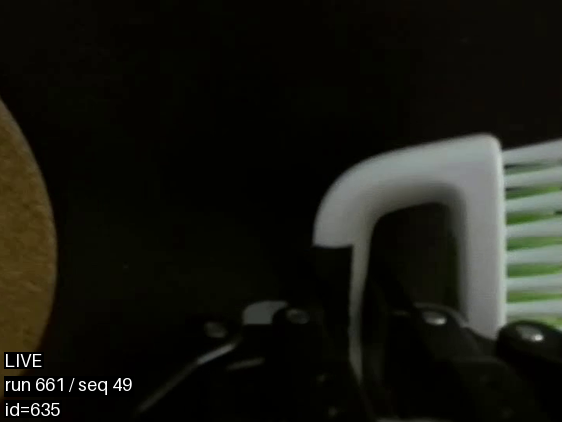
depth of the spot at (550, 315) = 6.3 inches
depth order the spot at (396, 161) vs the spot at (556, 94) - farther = the spot at (556, 94)
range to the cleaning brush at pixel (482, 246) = 5.9 inches
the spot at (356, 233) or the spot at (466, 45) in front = the spot at (356, 233)
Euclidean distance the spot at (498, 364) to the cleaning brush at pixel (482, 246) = 2.0 inches
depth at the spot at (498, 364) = 4.2 inches
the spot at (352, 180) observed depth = 6.2 inches
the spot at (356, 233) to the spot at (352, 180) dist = 0.6 inches
